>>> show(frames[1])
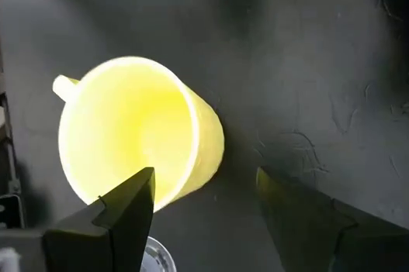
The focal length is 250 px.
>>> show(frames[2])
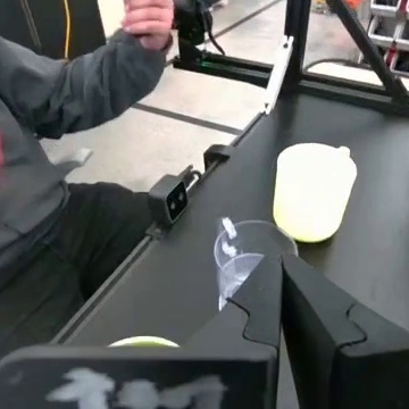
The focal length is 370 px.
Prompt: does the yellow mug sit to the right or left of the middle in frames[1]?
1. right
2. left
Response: 2. left

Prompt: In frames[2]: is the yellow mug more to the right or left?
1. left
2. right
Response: 2. right

